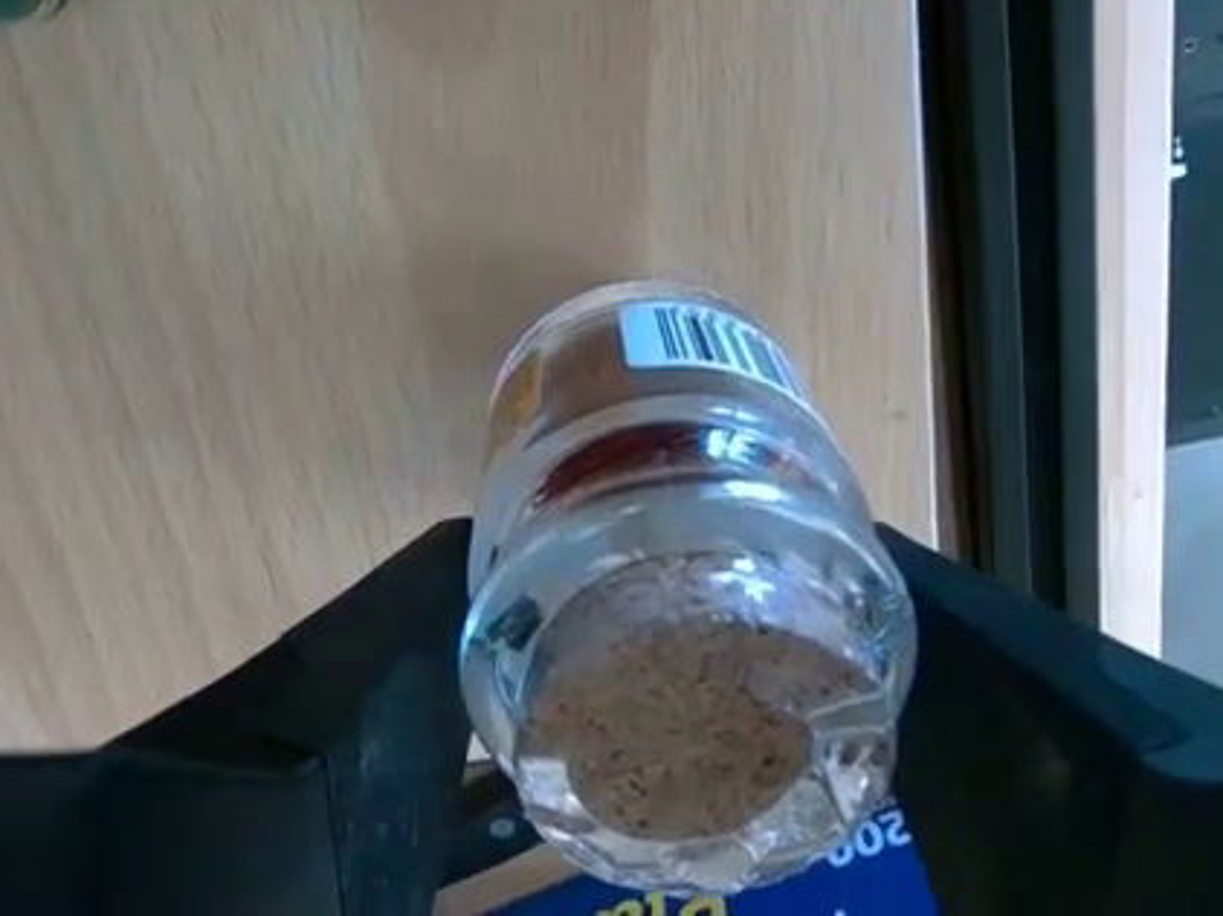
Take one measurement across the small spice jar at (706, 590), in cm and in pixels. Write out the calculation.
Actual size ~ 3.7 cm
Opposite edges: (472, 569), (910, 609)
Size in pixels = sqrt((910 - 472)**2 + (609 - 569)**2) = 440 px
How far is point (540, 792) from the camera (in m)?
0.08
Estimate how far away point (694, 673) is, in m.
0.07
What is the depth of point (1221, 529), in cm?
109.4
